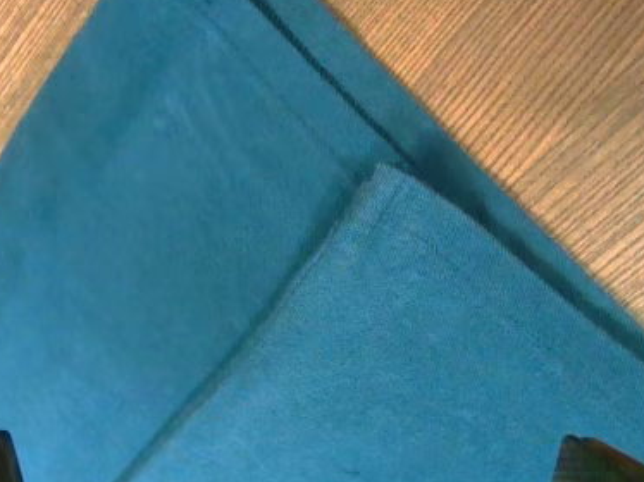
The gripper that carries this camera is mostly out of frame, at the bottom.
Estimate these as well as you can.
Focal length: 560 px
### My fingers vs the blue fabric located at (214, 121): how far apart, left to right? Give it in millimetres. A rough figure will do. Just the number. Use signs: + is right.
-37

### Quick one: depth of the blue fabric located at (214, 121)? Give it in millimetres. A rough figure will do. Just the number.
236

